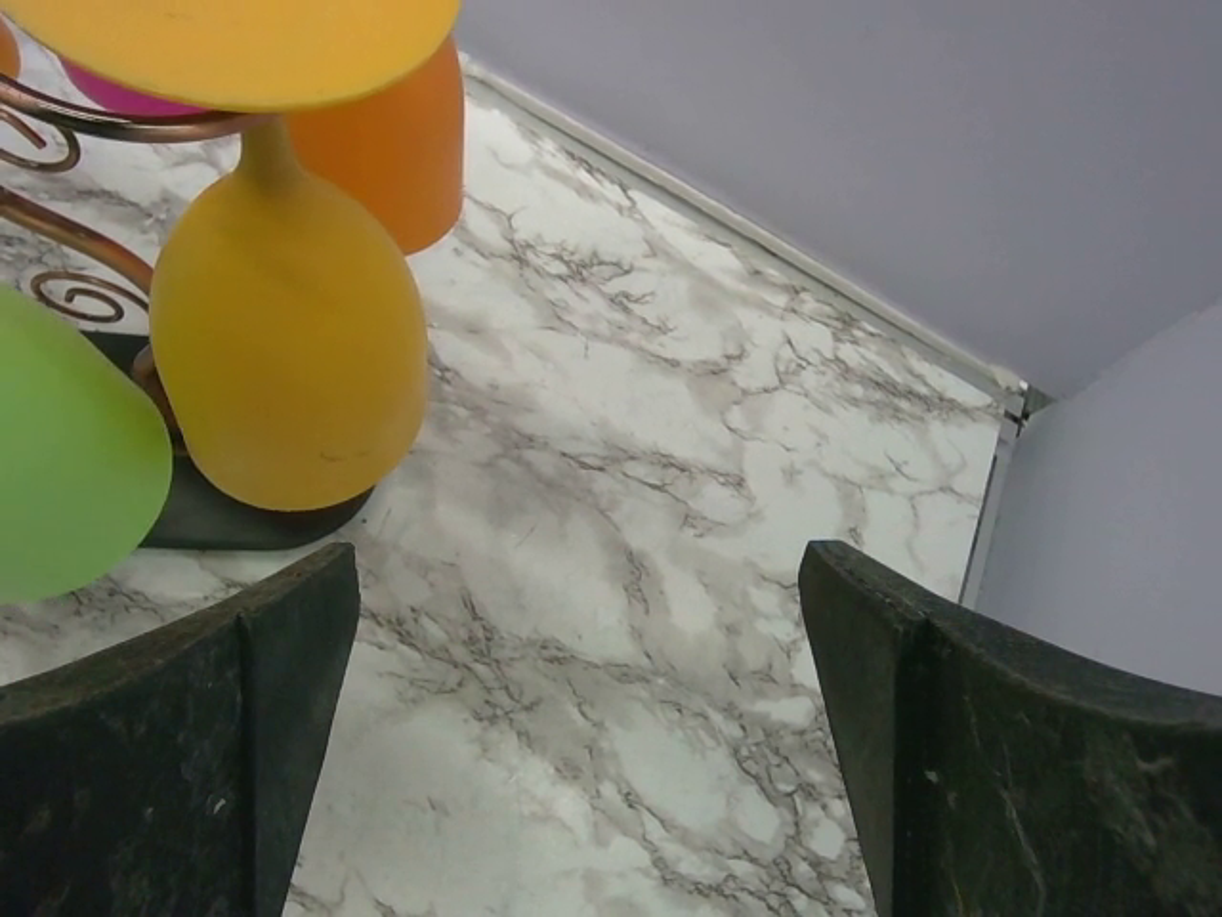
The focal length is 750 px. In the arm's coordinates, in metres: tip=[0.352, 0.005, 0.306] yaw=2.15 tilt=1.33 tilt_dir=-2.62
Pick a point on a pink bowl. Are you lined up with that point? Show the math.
Pink bowl: at (121, 100)
Where the gripper would land, going straight down: (461, 723)
Error right in the image: about -0.083 m
Error up in the image: about 0.053 m
Image right, in the arm's axes = (cos(yaw), sin(yaw)) = (cos(2.15), sin(2.15)) = (-0.547, 0.837)
Image up, in the arm's axes = (-sin(yaw), cos(yaw)) = (-0.837, -0.547)
Move = error right * image right + error up * image up = -0.083 * (-0.547, 0.837) + 0.053 * (-0.837, -0.547) = (0.001, -0.098) m
Target = tip + move = (0.352, 0.005) + (0.001, -0.098) = (0.353, -0.093) m
Distance to move = sqrt(0.001^2 + (-0.098)^2) = 0.098 m
Lined up (within 0.02 m)? 0.098 >= 0.02, so no
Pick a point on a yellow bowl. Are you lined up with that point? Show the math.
Yellow bowl: at (231, 56)
Where the gripper would land, going straight down: (461, 723)
Error right in the image: about -0.068 m
Error up in the image: about 0.061 m
Image right, in the arm's axes = (cos(yaw), sin(yaw)) = (cos(2.15), sin(2.15)) = (-0.547, 0.837)
Image up, in the arm's axes = (-sin(yaw), cos(yaw)) = (-0.837, -0.547)
Move = error right * image right + error up * image up = -0.068 * (-0.547, 0.837) + 0.061 * (-0.837, -0.547) = (-0.014, -0.090) m
Target = tip + move = (0.352, 0.005) + (-0.014, -0.090) = (0.338, -0.085) m
Distance to move = sqrt((-0.014)^2 + (-0.090)^2) = 0.091 m
Lined up (within 0.02 m)? 0.091 >= 0.02, so no
